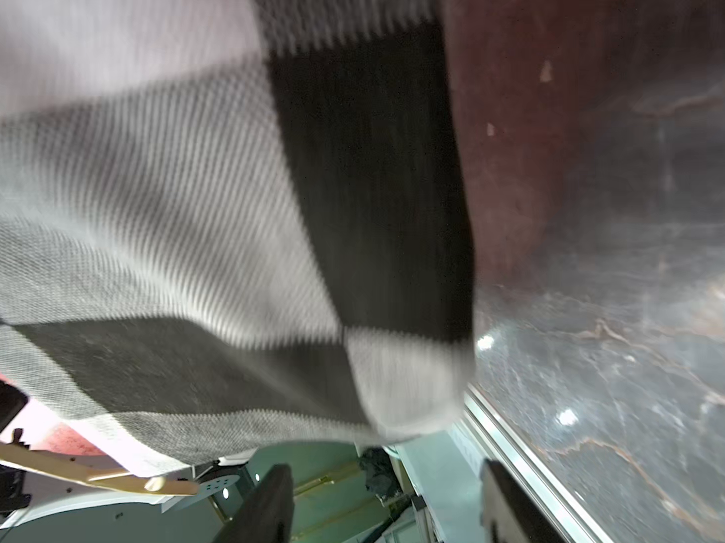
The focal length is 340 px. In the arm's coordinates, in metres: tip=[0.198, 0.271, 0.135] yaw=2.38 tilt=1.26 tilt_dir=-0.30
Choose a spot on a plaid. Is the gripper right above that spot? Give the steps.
Plaid: pixel (134, 152)
Spot straight below the gripper: (708, 345)
Error right in the picture ≈ -0.059 m
Error up in the picture ≈ 0.069 m
Picture right, in the arm's axes = (cos(yaw), sin(yaw)) = (cos(2.38), sin(2.38)) = (-0.724, 0.690)
Picture up, in the arm's axes = (-sin(yaw), cos(yaw)) = (-0.690, -0.724)
Move = error right × picture right + error up × picture up = -0.059 × (-0.724, 0.690) + 0.069 × (-0.690, -0.724) = (-0.005, -0.091) m
Goal = tip + move = (0.198, 0.271) + (-0.005, -0.091) = (0.193, 0.180) m
Distance to move = √((-0.005)² + (-0.091)²) = 0.091 m
Lined up (within 0.02 m)? 0.091 ≥ 0.02, so no
